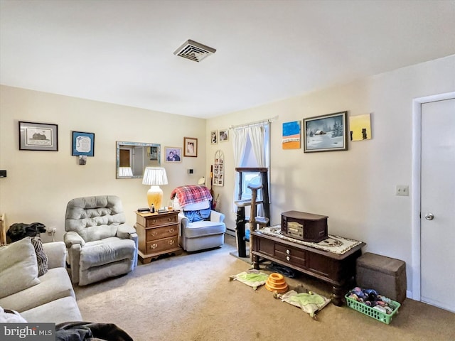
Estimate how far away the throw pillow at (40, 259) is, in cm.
196.8
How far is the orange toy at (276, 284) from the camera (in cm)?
251.4
